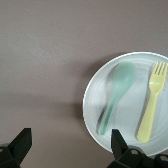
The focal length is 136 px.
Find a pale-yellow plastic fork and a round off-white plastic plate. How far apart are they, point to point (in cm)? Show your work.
Pale-yellow plastic fork: pixel (153, 101), depth ≈ 25.6 cm
Round off-white plastic plate: pixel (137, 103), depth ≈ 26.7 cm
Gap in the image plane ≈ 2.5 cm
Depth gap = 26.7 − 25.6 = 1.1 cm
Straight-line distance = √(gap in the image plane² + depth gap²) = √(2.5² + 1.1²) = 2.7 cm
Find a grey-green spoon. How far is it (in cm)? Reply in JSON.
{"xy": [116, 95], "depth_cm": 25.2}
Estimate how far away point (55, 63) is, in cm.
26.0
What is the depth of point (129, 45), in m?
0.252
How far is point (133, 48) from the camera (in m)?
0.253
